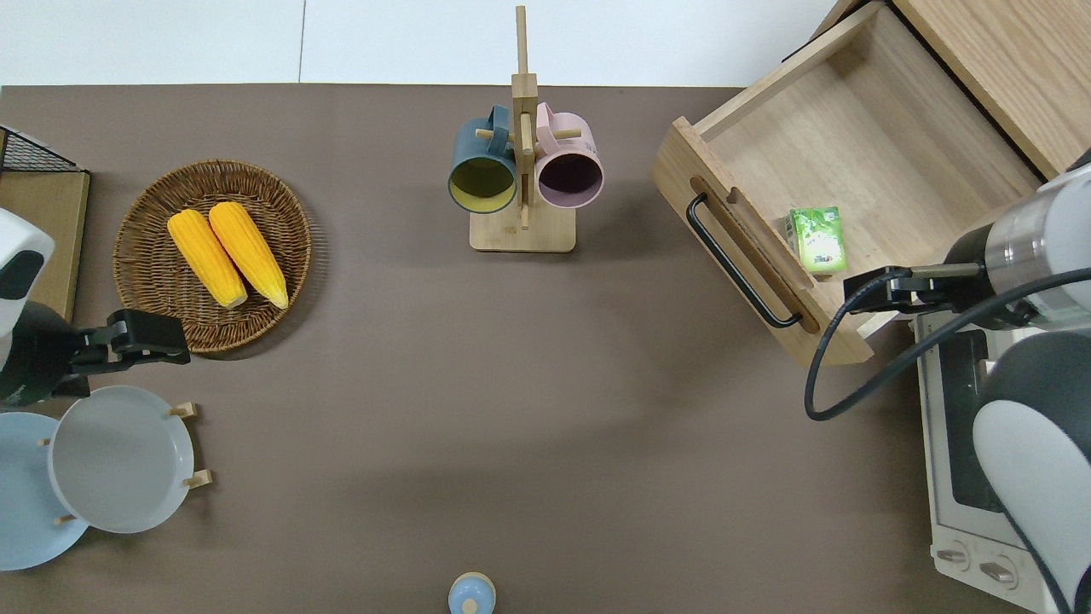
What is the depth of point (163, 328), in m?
0.46
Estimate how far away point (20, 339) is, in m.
0.37
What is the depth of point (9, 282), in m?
0.34
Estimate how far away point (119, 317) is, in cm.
42.5
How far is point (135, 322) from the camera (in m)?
0.43
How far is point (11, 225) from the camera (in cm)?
34.5
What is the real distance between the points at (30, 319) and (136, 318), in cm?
6.2
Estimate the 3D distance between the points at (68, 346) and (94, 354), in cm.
2.4
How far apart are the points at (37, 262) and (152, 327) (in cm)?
10.3
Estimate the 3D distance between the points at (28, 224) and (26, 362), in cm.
8.8
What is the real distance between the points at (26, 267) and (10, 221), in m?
0.03
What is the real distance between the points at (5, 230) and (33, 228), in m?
0.01
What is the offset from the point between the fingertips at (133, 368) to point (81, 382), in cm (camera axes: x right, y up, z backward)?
-4.1, -1.1, 0.7
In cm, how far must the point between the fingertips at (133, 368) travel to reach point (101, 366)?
8.6
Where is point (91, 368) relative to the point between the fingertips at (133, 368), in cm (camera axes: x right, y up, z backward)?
2.8, 0.9, 8.4
